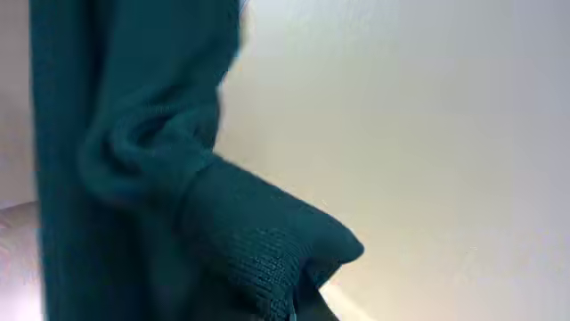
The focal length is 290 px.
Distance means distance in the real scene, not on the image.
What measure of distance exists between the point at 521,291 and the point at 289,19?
0.59 m

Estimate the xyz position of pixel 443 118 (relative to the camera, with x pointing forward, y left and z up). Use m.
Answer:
(0.425, -0.239, 0.061)

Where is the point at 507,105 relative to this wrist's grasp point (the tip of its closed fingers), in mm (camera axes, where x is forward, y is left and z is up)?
(272, -289, 104)

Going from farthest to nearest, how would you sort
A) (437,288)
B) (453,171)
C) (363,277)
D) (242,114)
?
(242,114), (363,277), (437,288), (453,171)

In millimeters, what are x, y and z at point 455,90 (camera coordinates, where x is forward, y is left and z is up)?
(403, -244, 97)

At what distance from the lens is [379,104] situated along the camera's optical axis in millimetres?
489

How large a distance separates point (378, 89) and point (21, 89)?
80.4 cm

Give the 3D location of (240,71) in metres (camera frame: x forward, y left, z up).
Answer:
(0.727, 0.106, 0.221)

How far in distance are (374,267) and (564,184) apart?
34.6cm

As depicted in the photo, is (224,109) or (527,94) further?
(224,109)

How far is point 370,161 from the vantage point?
1.743ft

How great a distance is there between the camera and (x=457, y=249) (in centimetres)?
46.1

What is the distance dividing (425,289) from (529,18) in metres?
0.44

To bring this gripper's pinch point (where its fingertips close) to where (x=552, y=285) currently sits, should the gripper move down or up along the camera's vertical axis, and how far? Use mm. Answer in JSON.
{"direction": "down", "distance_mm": 134}

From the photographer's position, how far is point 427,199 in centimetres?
47.5

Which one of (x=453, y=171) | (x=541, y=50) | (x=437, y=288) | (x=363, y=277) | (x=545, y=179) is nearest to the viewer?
(x=541, y=50)

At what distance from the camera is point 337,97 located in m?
0.55

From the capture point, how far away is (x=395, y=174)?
50.3 cm

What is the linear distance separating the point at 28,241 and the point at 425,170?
877 millimetres

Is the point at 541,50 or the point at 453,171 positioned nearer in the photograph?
the point at 541,50

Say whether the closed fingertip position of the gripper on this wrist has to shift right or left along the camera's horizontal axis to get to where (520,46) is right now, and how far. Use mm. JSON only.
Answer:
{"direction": "right", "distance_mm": 286}

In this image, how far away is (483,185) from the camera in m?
0.41

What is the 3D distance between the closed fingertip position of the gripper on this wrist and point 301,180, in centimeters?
58.4

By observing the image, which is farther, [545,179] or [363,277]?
[363,277]

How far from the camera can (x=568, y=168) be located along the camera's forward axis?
34.3 centimetres

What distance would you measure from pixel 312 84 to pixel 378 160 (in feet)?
0.65

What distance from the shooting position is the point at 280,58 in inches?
24.36
